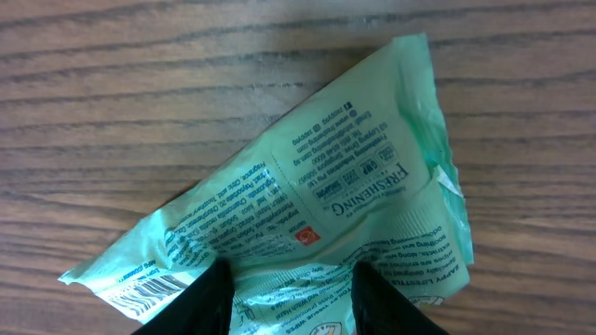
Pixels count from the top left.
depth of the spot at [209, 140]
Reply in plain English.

10.3 centimetres.

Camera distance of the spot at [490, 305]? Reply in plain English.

The spot at [490, 305] sits about 11.5 centimetres away.

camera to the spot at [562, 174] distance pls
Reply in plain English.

That's 9.7 centimetres.

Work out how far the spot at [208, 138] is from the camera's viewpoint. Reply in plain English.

Close to 10.3 centimetres.

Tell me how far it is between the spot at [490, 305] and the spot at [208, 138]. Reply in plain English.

I get 12.3 centimetres.

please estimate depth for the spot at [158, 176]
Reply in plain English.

10.9 centimetres.

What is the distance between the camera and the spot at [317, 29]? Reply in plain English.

9.0 centimetres.

